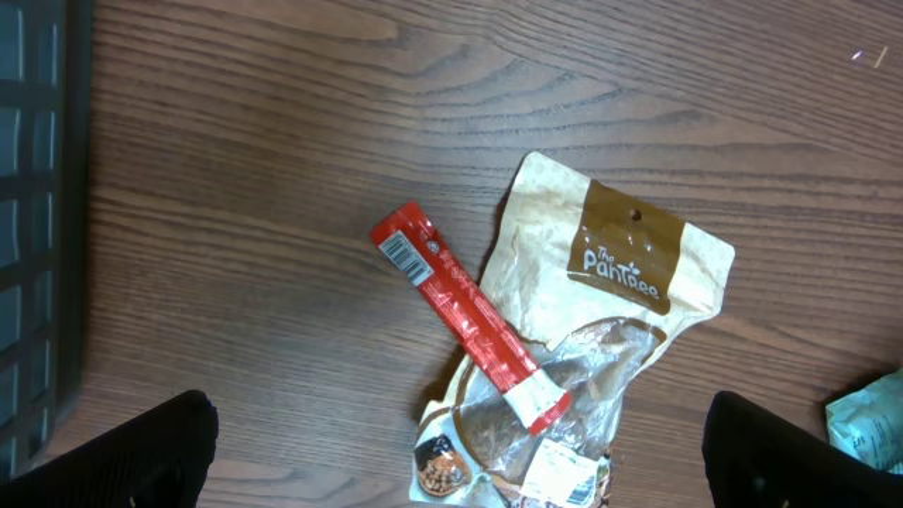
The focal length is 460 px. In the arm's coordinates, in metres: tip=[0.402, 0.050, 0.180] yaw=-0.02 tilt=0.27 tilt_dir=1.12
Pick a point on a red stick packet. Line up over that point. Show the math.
Red stick packet: pixel (405, 237)
Going straight down, the gripper lands at: (417, 248)
Gap right in the image ≈ -0.006 m
Gap up in the image ≈ 0.007 m
Image right, in the arm's axes = (cos(yaw), sin(yaw)) = (cos(-0.02), sin(-0.02)) = (1.000, -0.020)
Image up, in the arm's axes = (-sin(yaw), cos(yaw)) = (0.020, 1.000)
Move = gap right × image right + gap up × image up = -0.006 × (1.000, -0.020) + 0.007 × (0.020, 1.000) = (-0.006, 0.007) m
Target = tip + move = (0.402, 0.050) + (-0.006, 0.007) = (0.396, 0.057) m
Length of the move = √((-0.006)² + 0.007²) = 0.009 m
Lined up before moving (within 0.02 m)? 0.009 < 0.02, so yes
